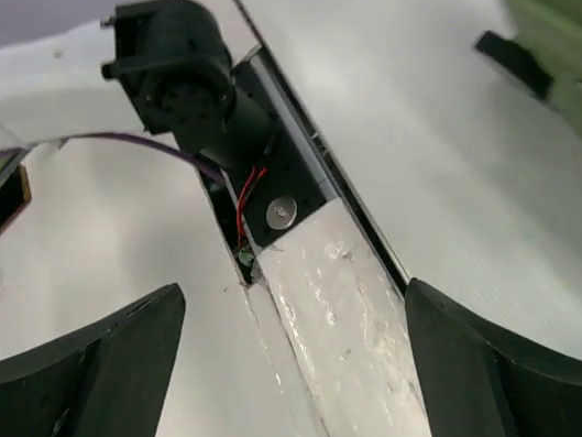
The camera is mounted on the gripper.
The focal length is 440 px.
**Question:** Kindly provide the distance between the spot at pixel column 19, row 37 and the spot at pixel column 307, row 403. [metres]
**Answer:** About 0.549 metres

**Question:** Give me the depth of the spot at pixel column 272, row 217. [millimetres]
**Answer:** About 344 millimetres

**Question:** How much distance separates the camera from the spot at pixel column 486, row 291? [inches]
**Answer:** About 9.6 inches

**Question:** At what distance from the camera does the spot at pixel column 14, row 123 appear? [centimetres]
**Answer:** About 29.2 centimetres

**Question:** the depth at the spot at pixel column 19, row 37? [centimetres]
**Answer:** About 54.2 centimetres

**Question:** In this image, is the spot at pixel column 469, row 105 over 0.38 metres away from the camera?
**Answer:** No

